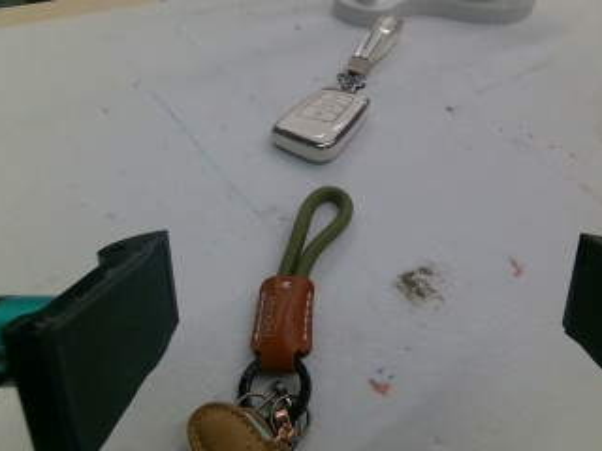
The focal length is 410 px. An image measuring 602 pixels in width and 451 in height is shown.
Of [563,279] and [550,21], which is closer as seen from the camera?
[563,279]

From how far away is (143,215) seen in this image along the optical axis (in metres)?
0.21

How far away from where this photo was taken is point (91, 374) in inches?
2.53

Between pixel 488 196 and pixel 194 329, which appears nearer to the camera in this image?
pixel 194 329

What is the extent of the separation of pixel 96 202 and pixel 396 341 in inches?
6.26

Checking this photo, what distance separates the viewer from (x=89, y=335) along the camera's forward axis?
6.4 centimetres

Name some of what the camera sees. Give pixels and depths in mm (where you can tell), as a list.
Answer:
- silver car key fob (322, 121): 238 mm
- olive cord keychain (294, 290)

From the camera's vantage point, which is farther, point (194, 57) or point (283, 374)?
point (194, 57)

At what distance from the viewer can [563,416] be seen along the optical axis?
0.499 ft

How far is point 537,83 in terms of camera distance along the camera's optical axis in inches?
12.71

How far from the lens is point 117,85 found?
0.911ft

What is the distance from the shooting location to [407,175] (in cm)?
23.7

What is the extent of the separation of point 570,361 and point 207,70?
0.926ft

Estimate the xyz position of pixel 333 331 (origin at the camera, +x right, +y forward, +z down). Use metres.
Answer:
(0.014, 0.171, 0.045)

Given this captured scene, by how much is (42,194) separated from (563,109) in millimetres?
351

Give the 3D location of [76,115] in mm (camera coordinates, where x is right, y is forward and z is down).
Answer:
(-135, 254, -67)

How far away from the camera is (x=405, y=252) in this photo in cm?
20.0

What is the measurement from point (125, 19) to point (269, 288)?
29.1 cm
